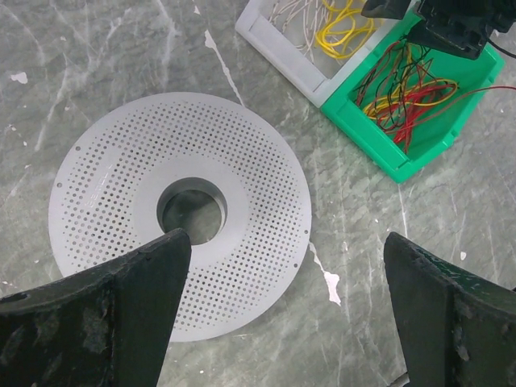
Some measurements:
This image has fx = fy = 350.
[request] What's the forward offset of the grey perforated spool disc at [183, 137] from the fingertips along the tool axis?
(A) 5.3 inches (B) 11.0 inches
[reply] (A)
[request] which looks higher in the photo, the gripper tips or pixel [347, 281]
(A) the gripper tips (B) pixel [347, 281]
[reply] (A)
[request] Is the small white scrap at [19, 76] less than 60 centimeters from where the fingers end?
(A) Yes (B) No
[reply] (A)
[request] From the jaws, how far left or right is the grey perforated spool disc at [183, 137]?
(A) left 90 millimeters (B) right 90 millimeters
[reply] (A)
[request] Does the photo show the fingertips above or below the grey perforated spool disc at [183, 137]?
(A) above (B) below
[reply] (B)
